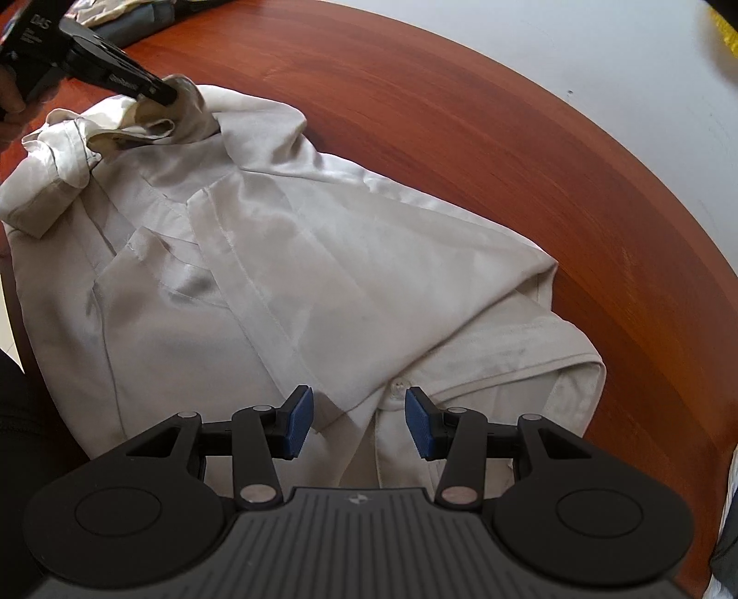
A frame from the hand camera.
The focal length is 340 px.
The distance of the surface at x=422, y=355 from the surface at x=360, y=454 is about 67mm.
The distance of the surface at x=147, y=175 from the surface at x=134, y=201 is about 30mm.
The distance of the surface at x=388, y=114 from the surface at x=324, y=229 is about 164mm.
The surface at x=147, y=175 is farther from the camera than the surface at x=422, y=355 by 40mm.
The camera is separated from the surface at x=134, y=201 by 223mm.
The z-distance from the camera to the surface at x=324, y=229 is 224mm.
